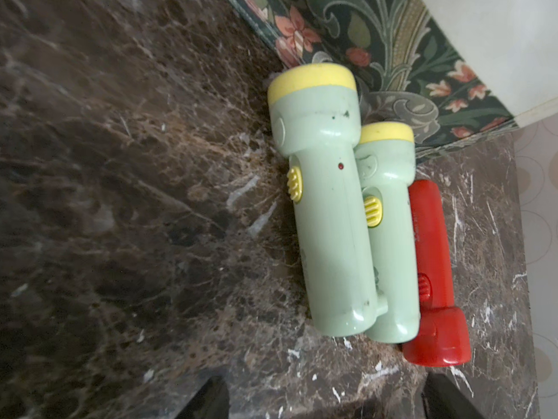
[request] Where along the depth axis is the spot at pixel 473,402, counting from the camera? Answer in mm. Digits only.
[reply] 254
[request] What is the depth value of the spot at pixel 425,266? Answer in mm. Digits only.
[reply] 185
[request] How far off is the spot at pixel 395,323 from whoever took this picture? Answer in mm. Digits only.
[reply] 154
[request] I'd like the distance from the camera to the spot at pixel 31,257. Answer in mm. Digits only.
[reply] 101
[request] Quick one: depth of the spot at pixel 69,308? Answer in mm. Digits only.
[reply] 104
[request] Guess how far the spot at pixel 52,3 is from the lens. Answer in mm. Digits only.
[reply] 118
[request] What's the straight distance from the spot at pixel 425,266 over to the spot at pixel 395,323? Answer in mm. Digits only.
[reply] 52
